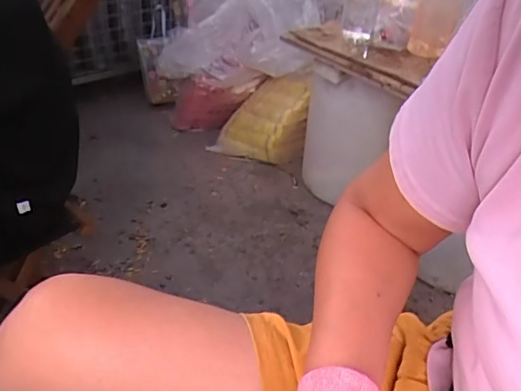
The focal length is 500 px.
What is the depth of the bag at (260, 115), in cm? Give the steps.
Edges: (205, 147), (303, 146)
Real size ≈ 31.8 cm
Size in pixels = sqrt((303 - 205)^2 + (147 - 146)^2) = 98 px
Distance from the camera = focal length * real size / size in pixels = 500 * 31.8 / 98 = 162.2 cm
